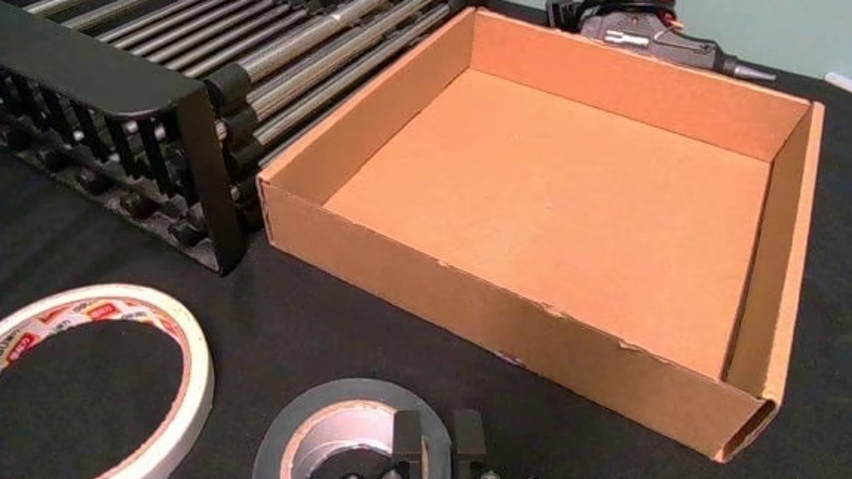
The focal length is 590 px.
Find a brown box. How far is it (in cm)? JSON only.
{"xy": [585, 206], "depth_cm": 28.9}
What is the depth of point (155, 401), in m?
0.209
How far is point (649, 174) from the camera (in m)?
0.310
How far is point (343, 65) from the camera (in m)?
0.292
